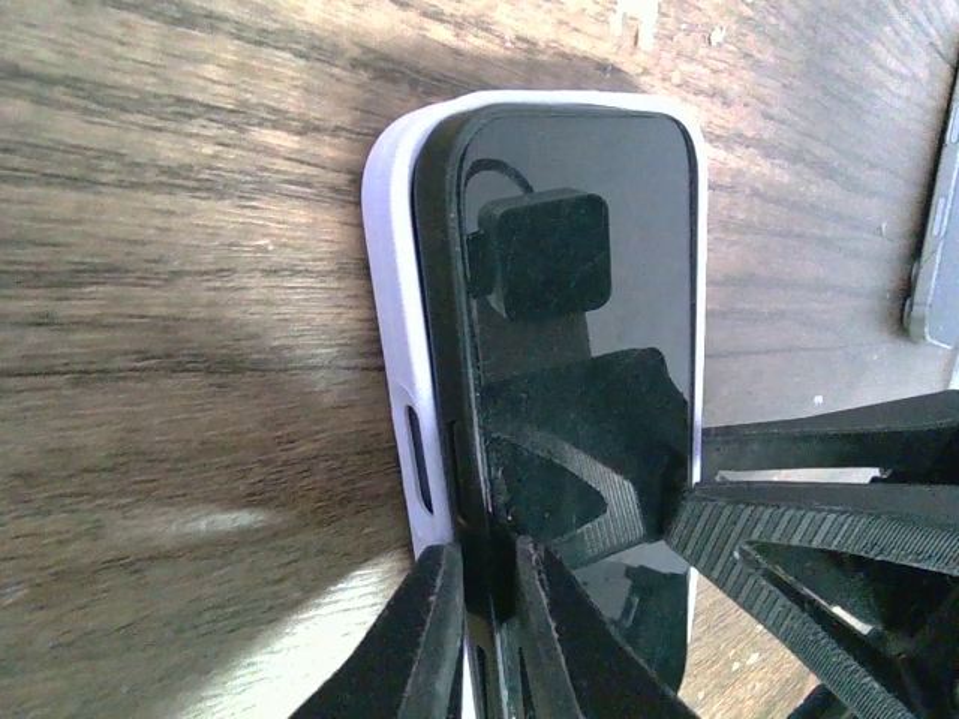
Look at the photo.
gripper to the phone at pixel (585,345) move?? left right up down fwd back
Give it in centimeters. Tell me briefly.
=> About 1.7 cm right, 3.2 cm up and 2.2 cm forward.
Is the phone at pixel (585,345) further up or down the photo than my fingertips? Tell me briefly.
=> The phone at pixel (585,345) is further up in the photo.
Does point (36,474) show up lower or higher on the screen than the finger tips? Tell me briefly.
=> In the image, point (36,474) appears higher than the finger tips.
